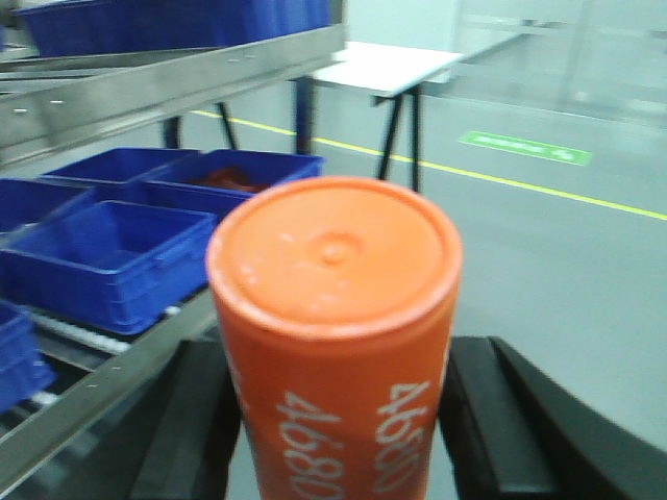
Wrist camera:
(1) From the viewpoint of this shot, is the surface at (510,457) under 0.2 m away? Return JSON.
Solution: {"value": true}
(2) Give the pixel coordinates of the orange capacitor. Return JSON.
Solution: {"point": [334, 302]}
